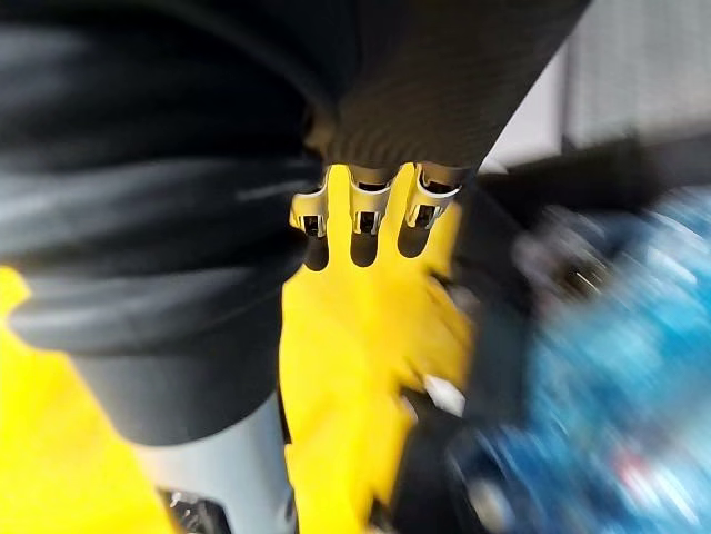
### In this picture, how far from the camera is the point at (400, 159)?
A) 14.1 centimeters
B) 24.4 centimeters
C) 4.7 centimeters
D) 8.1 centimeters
D

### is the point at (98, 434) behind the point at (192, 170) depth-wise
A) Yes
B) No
A

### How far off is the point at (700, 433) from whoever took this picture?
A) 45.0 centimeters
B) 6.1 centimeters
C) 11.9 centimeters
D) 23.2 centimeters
D

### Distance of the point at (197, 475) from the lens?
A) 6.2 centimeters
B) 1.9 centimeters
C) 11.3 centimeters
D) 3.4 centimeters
A

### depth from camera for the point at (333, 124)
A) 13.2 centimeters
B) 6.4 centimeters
B

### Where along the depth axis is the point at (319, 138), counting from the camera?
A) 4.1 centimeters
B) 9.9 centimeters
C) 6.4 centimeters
C

